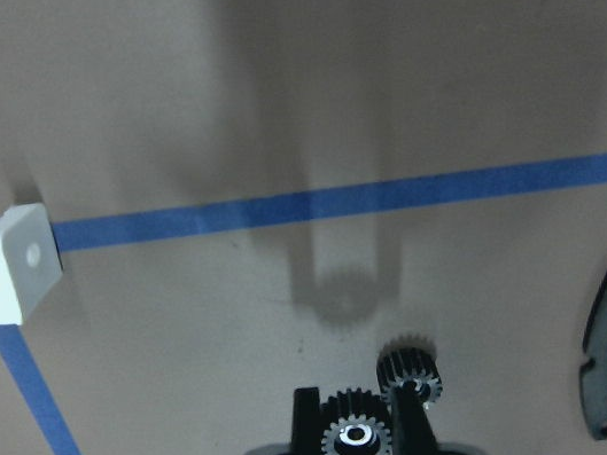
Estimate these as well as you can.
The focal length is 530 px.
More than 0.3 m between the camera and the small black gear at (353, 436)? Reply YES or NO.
NO.

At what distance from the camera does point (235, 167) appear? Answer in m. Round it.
Roughly 0.15 m.

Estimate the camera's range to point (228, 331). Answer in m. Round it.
Roughly 0.18 m.

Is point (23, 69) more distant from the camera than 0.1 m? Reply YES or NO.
YES.

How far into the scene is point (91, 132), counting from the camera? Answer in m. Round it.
Roughly 0.14 m.

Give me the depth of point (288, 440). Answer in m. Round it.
Roughly 0.21 m.

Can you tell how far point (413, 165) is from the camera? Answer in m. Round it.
Roughly 0.15 m.

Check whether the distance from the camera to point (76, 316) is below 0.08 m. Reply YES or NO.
NO.

